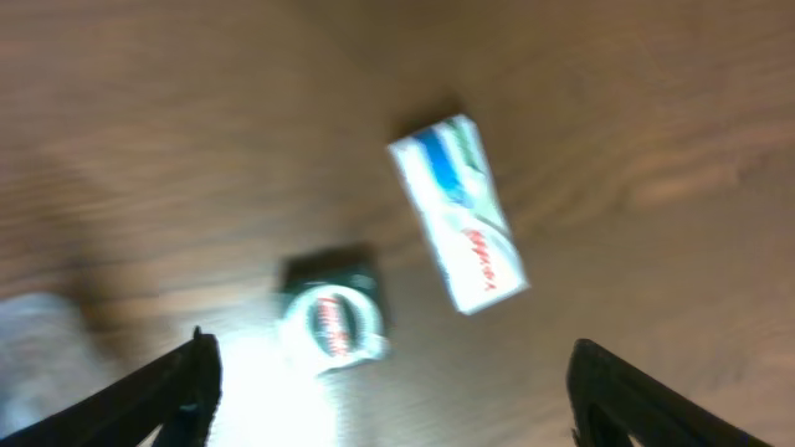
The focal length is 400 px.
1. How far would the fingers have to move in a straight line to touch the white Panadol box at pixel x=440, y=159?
About 6.8 in straight-line.
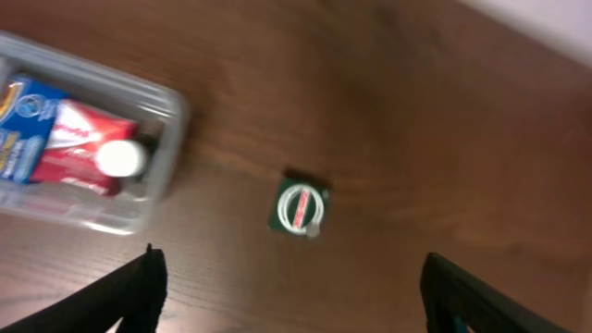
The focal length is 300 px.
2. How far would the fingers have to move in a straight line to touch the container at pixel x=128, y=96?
About 13.1 in straight-line.
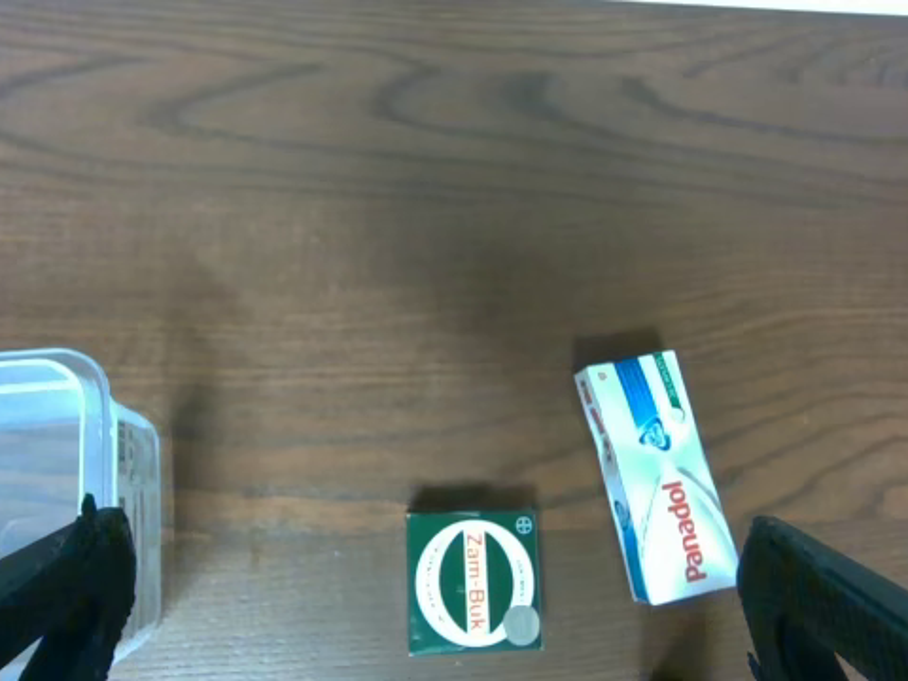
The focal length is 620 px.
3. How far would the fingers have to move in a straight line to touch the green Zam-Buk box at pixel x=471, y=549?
About 8.1 in straight-line.
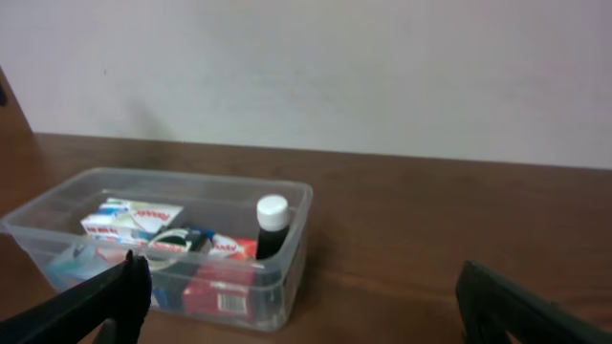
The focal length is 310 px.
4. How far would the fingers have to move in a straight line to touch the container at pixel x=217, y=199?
About 12.1 in straight-line.
